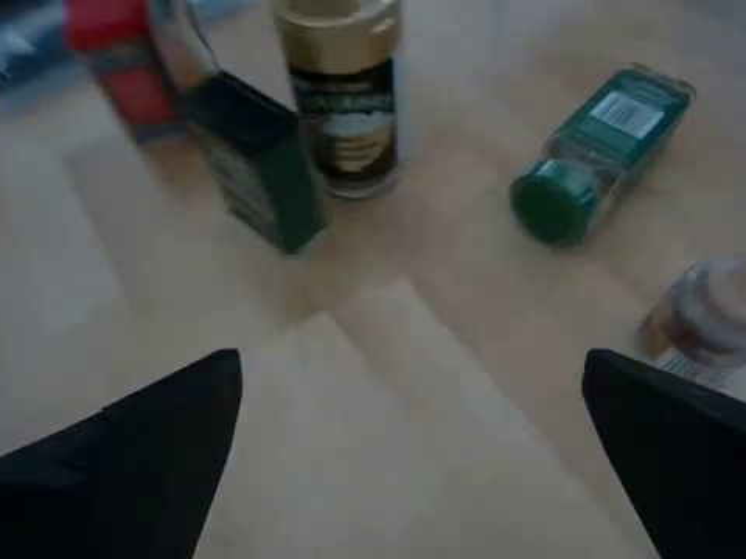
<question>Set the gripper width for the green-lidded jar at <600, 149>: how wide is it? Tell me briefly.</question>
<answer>The width of the green-lidded jar at <600, 149> is 0.045 metres.</answer>
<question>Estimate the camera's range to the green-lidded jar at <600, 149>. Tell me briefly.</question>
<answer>Measured from the camera, the green-lidded jar at <600, 149> is 0.248 metres away.</answer>
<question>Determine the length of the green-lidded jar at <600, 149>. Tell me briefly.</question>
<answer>The actual length of the green-lidded jar at <600, 149> is close to 0.112 metres.</answer>
